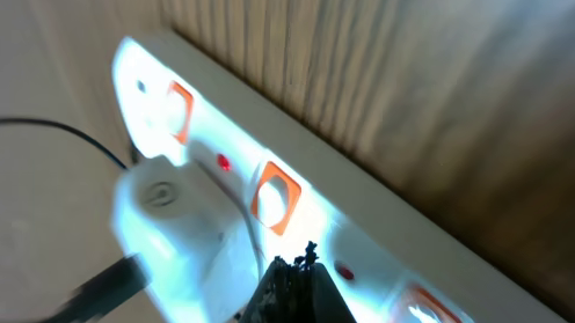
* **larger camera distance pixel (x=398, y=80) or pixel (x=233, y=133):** Pixel (x=233, y=133)
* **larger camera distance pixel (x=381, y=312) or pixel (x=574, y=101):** Pixel (x=381, y=312)
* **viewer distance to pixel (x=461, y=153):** 0.087m
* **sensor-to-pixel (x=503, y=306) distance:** 0.087m
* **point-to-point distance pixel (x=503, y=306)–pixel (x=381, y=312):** 0.029m
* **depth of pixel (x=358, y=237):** 0.100m
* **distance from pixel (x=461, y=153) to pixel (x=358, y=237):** 0.034m
